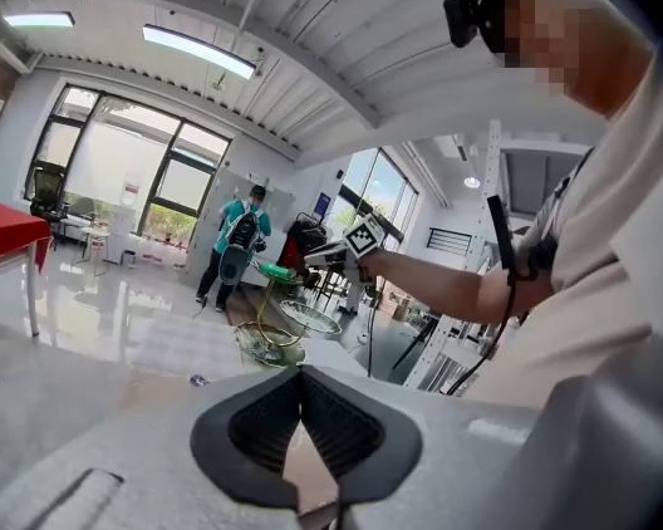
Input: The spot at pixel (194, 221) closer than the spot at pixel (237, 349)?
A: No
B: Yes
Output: A
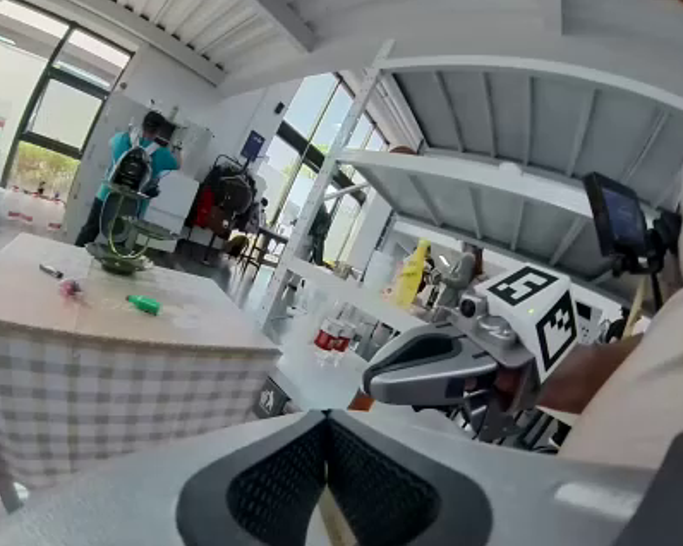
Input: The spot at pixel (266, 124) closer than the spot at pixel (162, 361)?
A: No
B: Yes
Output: A
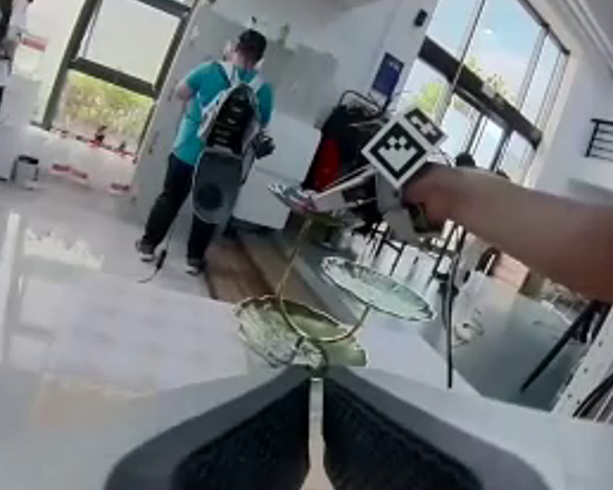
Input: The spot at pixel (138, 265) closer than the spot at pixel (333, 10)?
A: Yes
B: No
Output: A
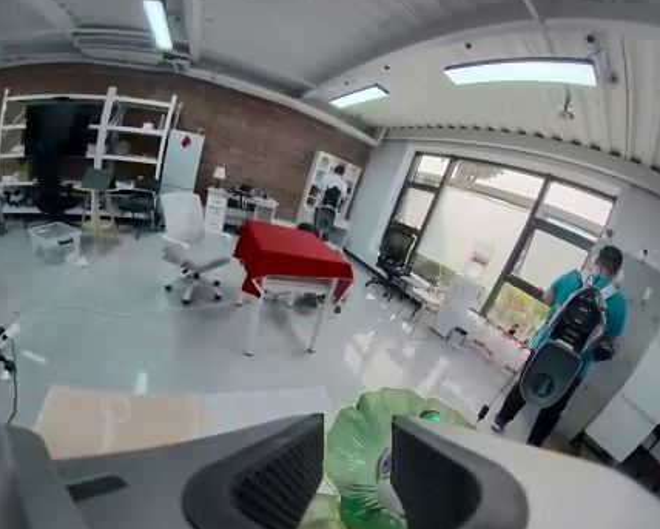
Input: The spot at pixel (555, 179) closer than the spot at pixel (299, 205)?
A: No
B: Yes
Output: B
